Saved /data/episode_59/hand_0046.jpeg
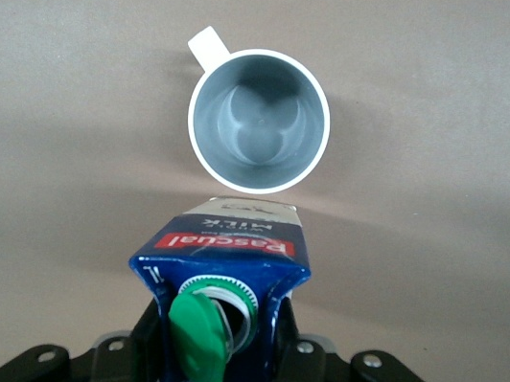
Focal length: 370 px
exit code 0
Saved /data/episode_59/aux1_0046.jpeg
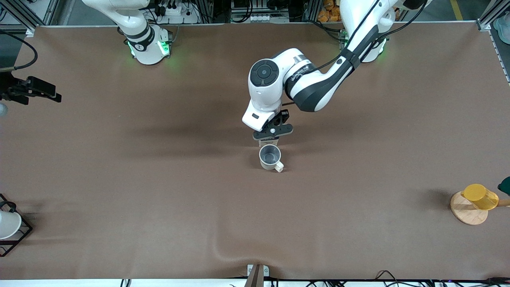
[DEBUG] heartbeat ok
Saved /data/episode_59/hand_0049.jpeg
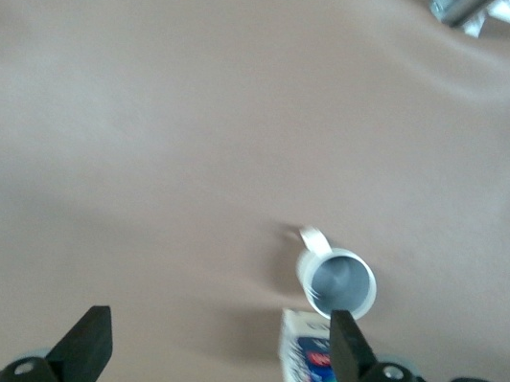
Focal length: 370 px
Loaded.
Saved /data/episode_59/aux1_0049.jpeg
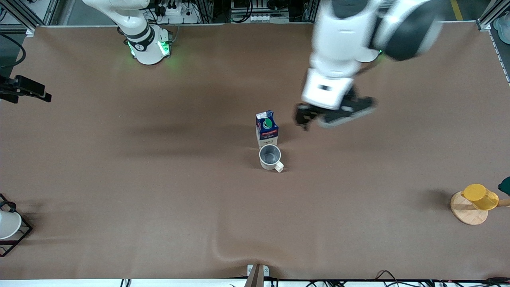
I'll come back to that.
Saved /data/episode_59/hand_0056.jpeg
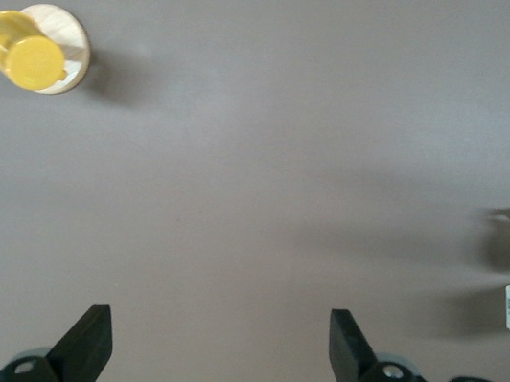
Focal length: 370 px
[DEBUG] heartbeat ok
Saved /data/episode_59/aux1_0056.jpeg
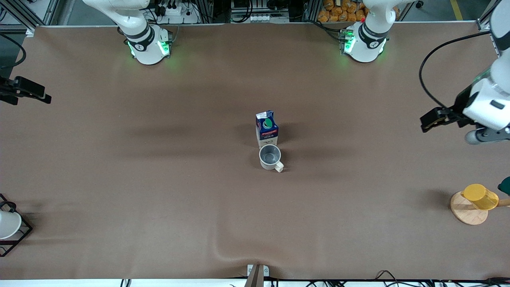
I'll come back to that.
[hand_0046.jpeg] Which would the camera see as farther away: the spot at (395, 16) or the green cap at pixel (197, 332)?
spot at (395, 16)

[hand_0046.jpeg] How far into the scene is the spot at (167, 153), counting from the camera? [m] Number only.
0.316

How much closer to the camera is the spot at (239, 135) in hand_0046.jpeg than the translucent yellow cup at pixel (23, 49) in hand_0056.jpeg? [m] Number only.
0.093

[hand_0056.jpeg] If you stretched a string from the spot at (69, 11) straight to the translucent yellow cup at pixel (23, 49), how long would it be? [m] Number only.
0.188

